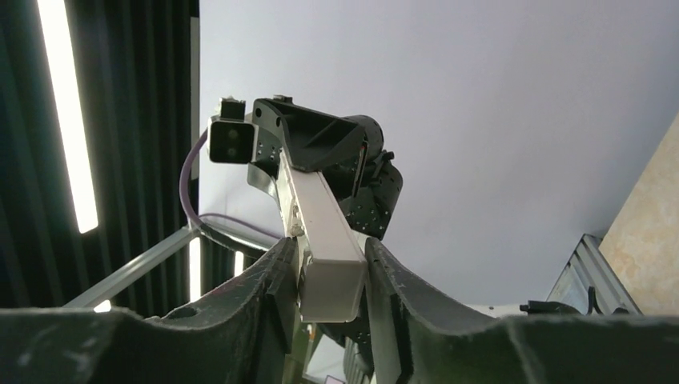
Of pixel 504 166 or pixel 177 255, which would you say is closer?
pixel 504 166

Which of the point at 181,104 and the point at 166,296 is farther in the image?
the point at 166,296

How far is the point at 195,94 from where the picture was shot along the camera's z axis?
248.2cm

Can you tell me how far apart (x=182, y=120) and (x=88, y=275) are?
115.5 centimetres

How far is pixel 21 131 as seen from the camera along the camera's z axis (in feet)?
5.158

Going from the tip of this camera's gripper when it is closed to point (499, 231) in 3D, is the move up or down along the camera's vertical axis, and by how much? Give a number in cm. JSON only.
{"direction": "down", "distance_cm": 6.1}

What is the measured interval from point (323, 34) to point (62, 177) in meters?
1.776

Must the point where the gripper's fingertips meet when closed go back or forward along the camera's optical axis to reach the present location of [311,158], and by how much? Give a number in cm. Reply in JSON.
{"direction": "forward", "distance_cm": 7.4}

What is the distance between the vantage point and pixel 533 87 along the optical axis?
63.0cm

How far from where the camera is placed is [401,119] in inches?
28.56

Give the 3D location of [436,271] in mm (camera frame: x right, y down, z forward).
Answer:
(235, 187, 838)

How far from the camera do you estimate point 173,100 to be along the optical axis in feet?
7.575

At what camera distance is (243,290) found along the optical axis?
0.086 meters

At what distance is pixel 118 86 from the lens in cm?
192.8

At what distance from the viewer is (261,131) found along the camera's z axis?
1.024 ft

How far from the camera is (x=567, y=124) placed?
635 millimetres

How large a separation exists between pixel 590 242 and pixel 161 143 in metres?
2.410

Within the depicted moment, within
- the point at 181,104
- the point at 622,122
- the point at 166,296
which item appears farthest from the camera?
the point at 166,296

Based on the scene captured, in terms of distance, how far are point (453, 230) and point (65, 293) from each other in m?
2.253

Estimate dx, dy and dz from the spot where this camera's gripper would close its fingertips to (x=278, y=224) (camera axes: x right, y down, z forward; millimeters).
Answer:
(-160, 60, 774)

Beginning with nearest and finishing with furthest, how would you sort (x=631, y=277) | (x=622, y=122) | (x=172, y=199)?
(x=631, y=277)
(x=622, y=122)
(x=172, y=199)

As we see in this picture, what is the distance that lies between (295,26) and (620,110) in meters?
0.631

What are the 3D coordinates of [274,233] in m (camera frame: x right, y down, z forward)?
(-0.177, 0.105, 0.939)

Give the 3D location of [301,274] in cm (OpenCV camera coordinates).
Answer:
(-1.4, 2.9, 12.7)

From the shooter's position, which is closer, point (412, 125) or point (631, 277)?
point (631, 277)

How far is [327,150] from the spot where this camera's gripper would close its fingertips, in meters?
0.107

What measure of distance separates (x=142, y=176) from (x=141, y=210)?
241 millimetres
